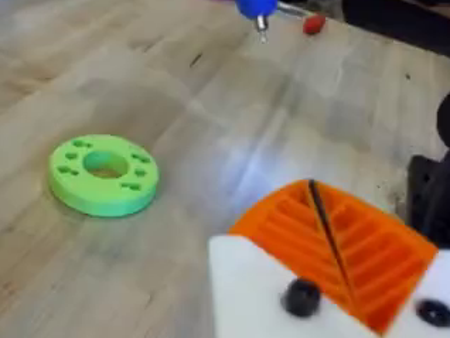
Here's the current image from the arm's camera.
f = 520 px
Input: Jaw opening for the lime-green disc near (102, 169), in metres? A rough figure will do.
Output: Just about 0.08 m.
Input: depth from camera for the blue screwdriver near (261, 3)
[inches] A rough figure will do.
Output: Maybe 17 in.
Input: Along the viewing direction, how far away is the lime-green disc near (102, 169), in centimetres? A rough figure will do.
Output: About 44 cm.
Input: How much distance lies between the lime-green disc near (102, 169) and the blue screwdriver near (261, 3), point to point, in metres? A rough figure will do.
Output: Straight line: 0.20 m.
